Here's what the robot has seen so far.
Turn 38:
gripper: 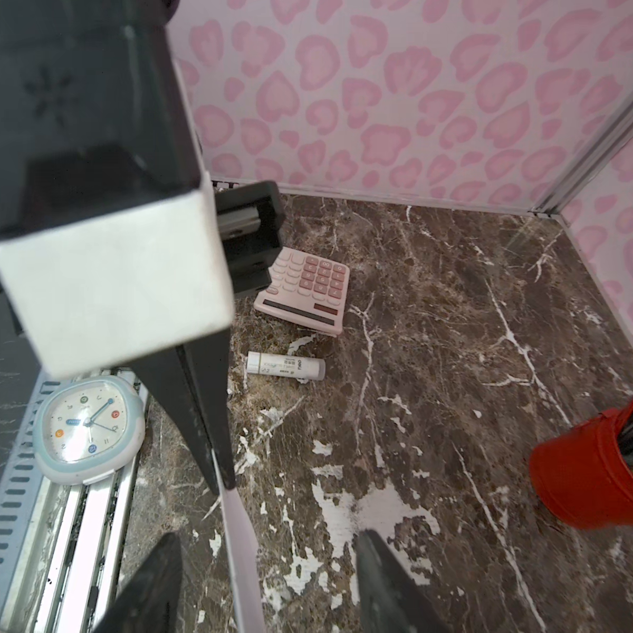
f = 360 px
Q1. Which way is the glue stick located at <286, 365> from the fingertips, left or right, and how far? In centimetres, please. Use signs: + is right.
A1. 2.5

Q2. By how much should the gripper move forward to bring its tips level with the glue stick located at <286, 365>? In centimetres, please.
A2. 30.3

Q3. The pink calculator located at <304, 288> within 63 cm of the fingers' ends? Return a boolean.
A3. true

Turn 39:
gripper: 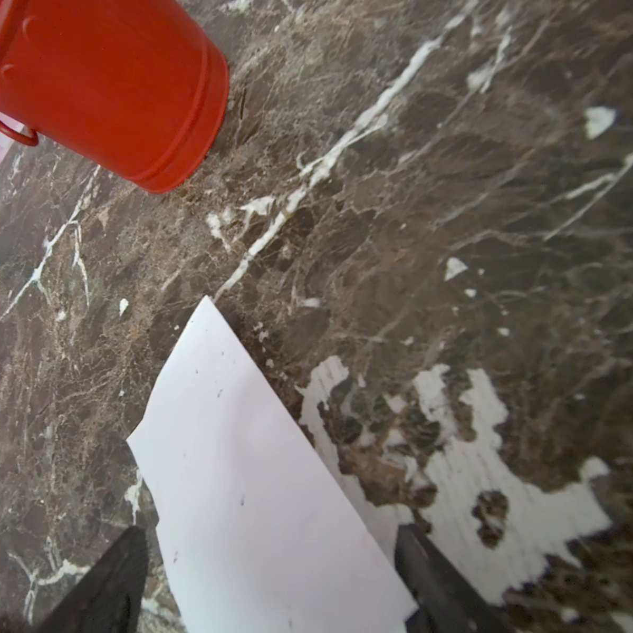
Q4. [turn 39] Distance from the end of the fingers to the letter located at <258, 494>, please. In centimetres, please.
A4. 4.3

